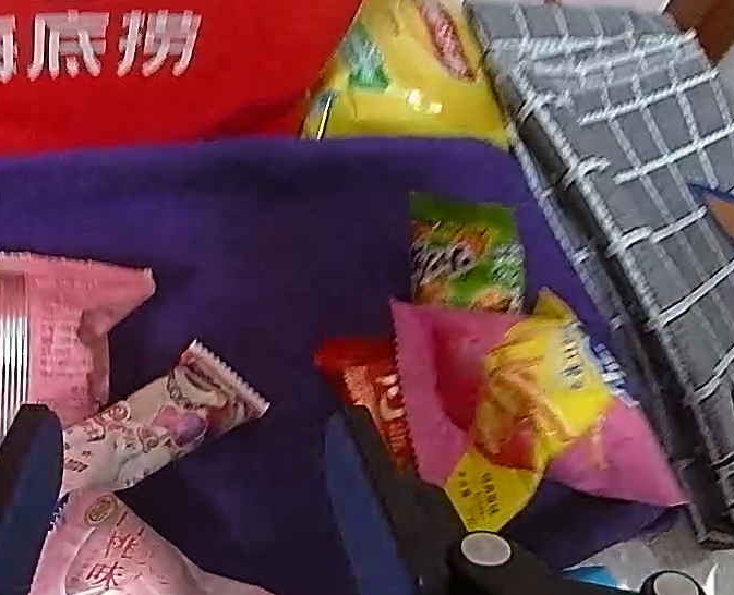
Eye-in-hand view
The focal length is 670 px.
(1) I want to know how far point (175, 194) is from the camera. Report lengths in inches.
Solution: The estimated depth of point (175, 194) from the camera is 10.8 inches.
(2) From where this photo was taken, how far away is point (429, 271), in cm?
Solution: From the lens, point (429, 271) is about 28.7 centimetres away.
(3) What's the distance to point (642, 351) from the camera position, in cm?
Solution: From where the picture was taken, point (642, 351) is about 33.8 centimetres away.
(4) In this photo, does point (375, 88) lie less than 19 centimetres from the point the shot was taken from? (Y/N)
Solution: N
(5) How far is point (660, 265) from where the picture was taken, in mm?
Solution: In this image, the depth of point (660, 265) is roughly 325 millimetres.
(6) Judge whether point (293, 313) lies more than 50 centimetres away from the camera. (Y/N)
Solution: N
